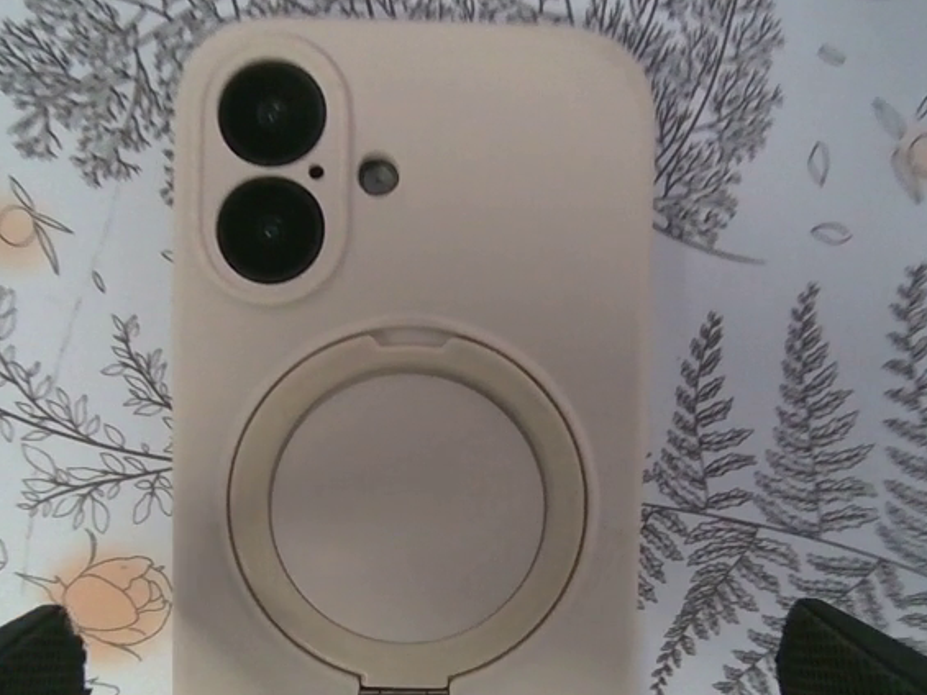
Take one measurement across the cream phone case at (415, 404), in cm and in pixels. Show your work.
Actual size ≈ 7.6 cm
Edge pixels: (174, 401), (645, 408)
Size in pixels = √((645 - 174)² + (408 - 401)²) = 471 px
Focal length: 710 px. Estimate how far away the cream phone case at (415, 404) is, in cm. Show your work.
Distance from the camera = focal length · actual size / size in pixels = 710 · 7.6 / 471 = 11.5 cm
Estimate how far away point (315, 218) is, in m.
0.109
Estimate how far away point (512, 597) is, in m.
0.113
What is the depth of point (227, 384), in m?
0.111
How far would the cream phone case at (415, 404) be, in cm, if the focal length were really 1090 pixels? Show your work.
Distance from the camera = focal length · actual size / size in pixels = 1090 · 7.6 / 471 = 17.6 cm
